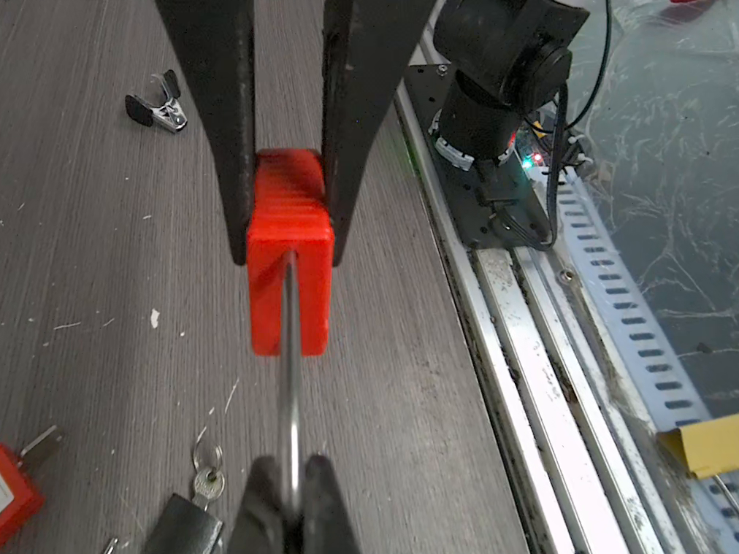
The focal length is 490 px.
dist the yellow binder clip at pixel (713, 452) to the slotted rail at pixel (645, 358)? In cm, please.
6.1
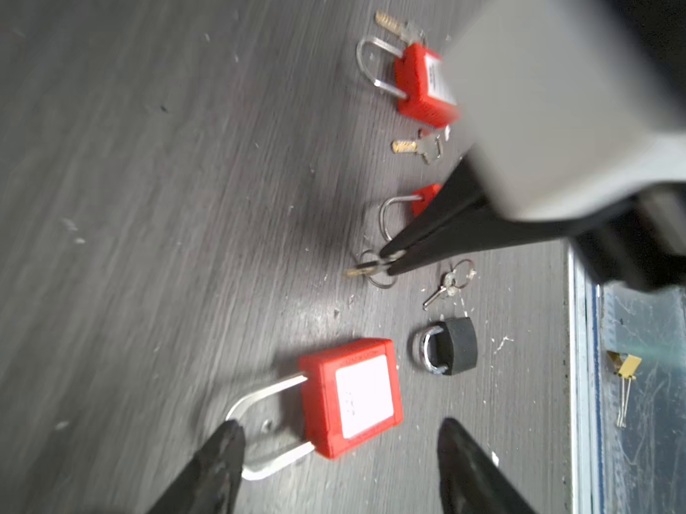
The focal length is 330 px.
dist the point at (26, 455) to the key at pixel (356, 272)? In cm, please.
13.9
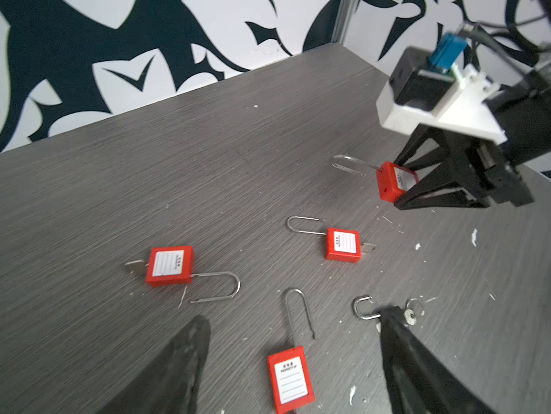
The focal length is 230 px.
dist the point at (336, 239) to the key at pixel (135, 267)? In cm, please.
25.7
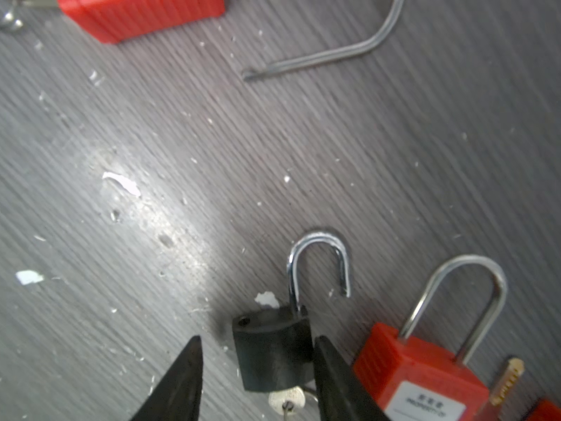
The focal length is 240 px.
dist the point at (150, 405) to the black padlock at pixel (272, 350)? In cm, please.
4.5
